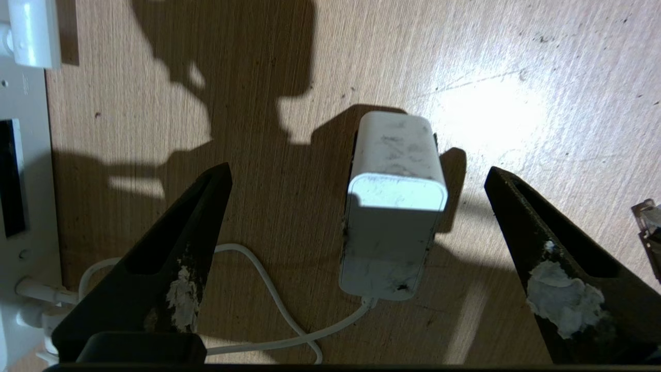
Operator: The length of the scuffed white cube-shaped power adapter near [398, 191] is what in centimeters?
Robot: Maybe 6.9 centimeters.
